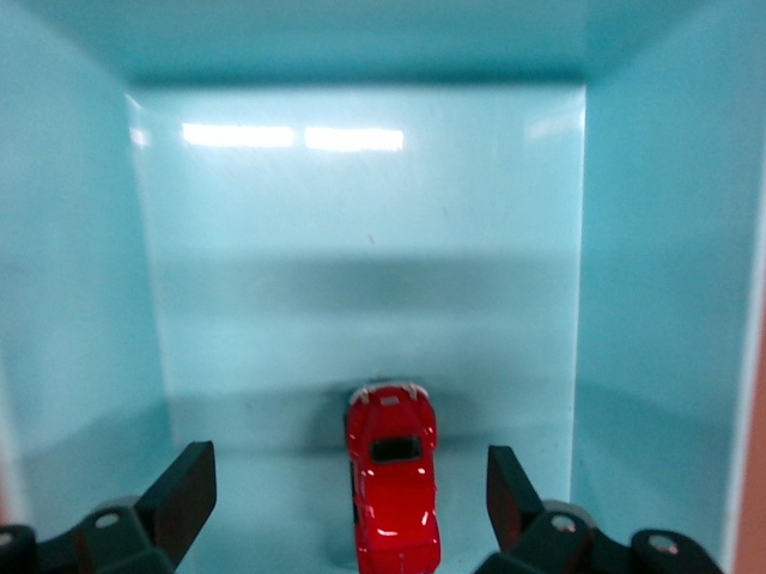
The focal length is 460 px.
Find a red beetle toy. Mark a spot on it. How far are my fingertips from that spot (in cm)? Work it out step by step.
Where the fingertips would meet: pixel (355, 457), depth ~ 16.4 cm
Red beetle toy: pixel (393, 490), depth ~ 21.4 cm
Ahead = object depth - fingertip depth = 21.4 - 16.4 = 5.0 cm
Right of the fingertips ~ 1.4 cm
Down from the fingertips ~ 3.4 cm
Straight-line distance = sqrt(ahead**2 + right**2 + down**2) = sqrt(5.0**2 + 1.4**2 + 3.4**2) = 6.2 cm
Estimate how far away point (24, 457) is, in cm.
14.5
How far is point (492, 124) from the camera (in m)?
0.226
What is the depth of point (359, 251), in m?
0.233
